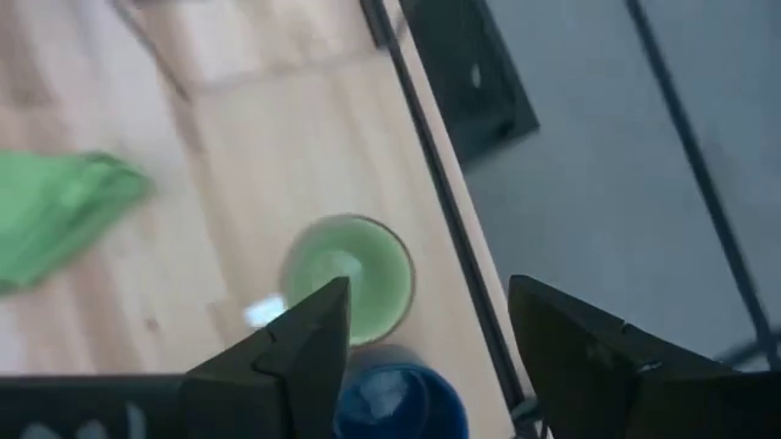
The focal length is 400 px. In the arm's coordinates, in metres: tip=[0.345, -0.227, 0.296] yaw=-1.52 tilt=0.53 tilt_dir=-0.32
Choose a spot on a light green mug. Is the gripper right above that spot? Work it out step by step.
Light green mug: pixel (348, 245)
Where the gripper would land: (339, 276)
Gap right in the picture: about -0.006 m (as if seen from straight overhead; perspective puts the point's pixel right of the landing spot)
Gap up in the picture: about 0.023 m
Picture right, in the arm's axes = (cos(yaw), sin(yaw)) = (cos(-1.52), sin(-1.52)) = (0.051, -0.999)
Picture up, in the arm's axes = (-sin(yaw), cos(yaw)) = (0.999, 0.051)
Move = gap right * picture right + gap up * picture up = -0.006 * (0.051, -0.999) + 0.023 * (0.999, 0.051) = (0.023, 0.007) m
Goal = tip + move = (0.345, -0.227) + (0.023, 0.007) = (0.368, -0.220) m
Length of the move = sqrt(0.023^2 + 0.007^2) = 0.024 m
Lined up (within 0.02 m)? 0.024 >= 0.02, so no
